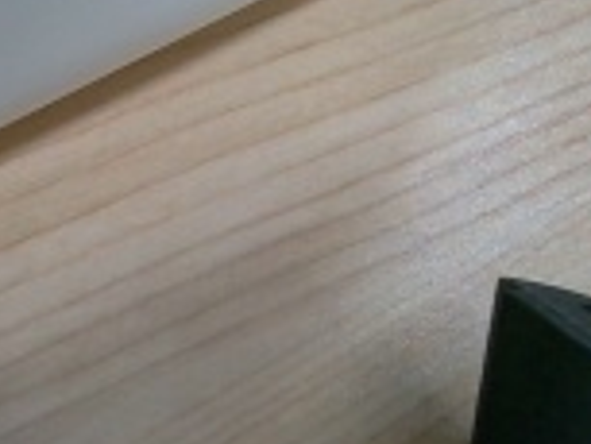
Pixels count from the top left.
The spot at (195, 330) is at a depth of 10.9 centimetres.
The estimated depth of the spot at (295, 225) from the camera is 12.1 centimetres.
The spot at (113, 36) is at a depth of 11.4 centimetres.
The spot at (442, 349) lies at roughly 11.5 centimetres from the camera.
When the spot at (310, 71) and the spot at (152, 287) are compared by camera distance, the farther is the spot at (310, 71).
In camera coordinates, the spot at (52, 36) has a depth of 10.7 centimetres.
